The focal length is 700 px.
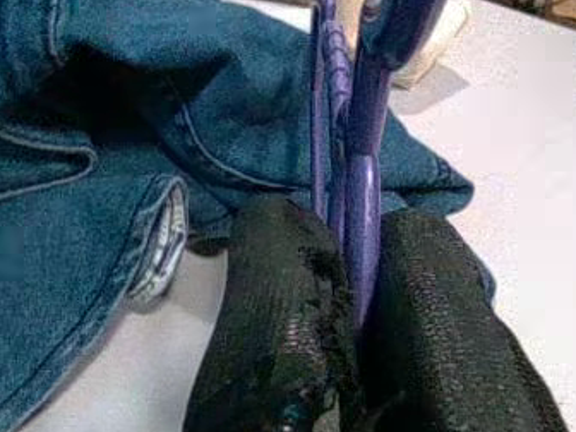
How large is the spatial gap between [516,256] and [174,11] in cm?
21.8

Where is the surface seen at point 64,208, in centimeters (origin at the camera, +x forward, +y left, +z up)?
(24.6, 7.9, 0.3)

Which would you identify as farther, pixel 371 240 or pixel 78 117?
pixel 78 117

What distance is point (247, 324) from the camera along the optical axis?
6.7 centimetres

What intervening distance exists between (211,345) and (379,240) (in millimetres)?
23

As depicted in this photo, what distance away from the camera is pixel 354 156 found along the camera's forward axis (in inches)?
3.15

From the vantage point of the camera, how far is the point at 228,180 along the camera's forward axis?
280 millimetres

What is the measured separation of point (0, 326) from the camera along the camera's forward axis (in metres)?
0.23

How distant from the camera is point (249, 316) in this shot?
6.7cm

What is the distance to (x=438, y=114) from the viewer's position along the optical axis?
1.585ft

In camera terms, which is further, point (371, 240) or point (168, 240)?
point (168, 240)

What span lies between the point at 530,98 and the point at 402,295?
1.665ft

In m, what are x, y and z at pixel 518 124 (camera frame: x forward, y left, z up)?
(0.494, -0.166, 0.066)

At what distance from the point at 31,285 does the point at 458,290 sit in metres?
0.19

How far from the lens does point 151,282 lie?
26.0 cm

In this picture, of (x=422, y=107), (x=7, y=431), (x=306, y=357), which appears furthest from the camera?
(x=422, y=107)

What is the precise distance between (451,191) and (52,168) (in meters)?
0.17

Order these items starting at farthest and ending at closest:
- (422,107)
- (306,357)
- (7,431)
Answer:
(422,107), (7,431), (306,357)

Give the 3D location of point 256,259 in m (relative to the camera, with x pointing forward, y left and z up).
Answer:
(0.075, 0.003, -0.005)

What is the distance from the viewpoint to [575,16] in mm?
1240

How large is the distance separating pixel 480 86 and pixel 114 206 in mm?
371

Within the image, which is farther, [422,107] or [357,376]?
[422,107]

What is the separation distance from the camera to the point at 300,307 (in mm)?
66
